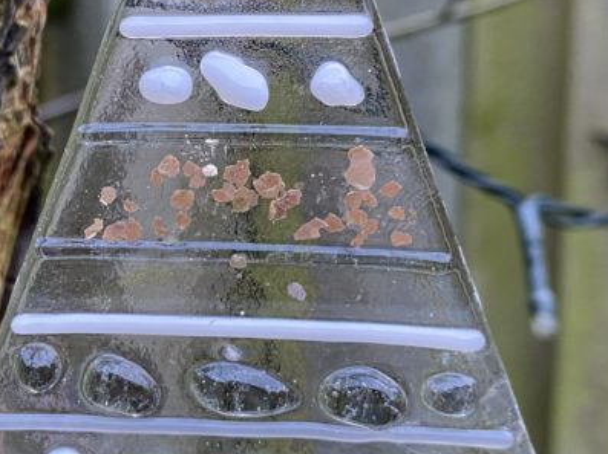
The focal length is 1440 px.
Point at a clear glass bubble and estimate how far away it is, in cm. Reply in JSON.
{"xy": [241, 390], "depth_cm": 16.9}
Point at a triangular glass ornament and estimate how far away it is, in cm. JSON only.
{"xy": [248, 282], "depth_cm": 16.8}
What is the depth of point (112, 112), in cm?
16.4
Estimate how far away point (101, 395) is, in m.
0.169
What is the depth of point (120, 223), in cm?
16.6
